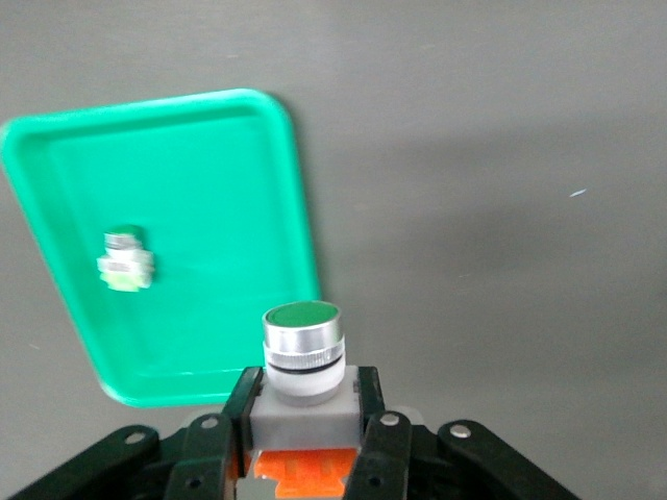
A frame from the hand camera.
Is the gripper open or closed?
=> The gripper is closed around an object.
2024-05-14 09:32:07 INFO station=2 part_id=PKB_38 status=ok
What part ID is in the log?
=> The part ID is PKB_38.
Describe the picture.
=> A black gripper holds a green-topped push button with a silver ring near a green tray that has a similar part in it, on a grey surface.
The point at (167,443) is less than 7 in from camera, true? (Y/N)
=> Y
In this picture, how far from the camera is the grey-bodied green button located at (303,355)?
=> approximately 5.1 in
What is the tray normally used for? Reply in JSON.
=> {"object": "tray", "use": "holding or carrying small items"}
